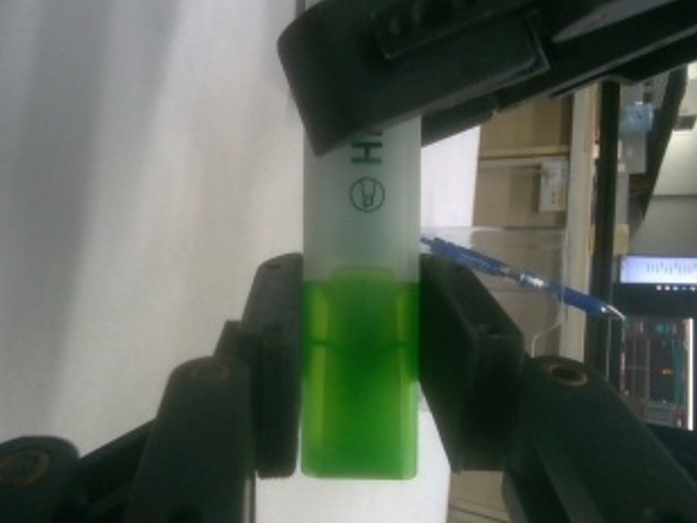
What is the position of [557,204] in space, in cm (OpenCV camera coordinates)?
(65.3, -17.8, 158.5)

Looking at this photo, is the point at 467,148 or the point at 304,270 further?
the point at 467,148

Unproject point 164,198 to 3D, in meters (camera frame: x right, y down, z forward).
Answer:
(-0.057, -0.020, 0.149)

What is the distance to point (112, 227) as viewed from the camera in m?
0.133

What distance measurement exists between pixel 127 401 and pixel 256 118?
0.370 ft

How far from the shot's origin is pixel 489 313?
0.075m

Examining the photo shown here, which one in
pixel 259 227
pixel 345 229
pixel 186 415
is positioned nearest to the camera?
pixel 186 415

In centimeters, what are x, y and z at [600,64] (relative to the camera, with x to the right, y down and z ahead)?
(5.9, -4.6, 11.9)

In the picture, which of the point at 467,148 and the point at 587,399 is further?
the point at 467,148

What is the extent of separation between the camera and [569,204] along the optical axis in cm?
154.4

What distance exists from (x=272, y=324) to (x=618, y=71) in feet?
0.367

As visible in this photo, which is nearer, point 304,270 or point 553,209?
point 304,270

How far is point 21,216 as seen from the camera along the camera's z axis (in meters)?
0.110

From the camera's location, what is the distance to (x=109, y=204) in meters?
0.132

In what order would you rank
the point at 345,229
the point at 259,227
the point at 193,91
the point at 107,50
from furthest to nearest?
the point at 259,227
the point at 193,91
the point at 107,50
the point at 345,229

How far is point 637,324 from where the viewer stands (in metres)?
1.545

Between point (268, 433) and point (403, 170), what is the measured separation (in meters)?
0.046

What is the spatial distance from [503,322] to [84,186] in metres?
0.109

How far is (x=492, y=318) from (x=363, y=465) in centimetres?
3.2

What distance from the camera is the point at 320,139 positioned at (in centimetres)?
7.0

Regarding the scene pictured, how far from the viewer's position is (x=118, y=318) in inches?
5.35

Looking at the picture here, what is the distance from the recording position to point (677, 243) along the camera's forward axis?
306.9 centimetres

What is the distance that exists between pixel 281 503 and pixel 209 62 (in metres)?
0.184
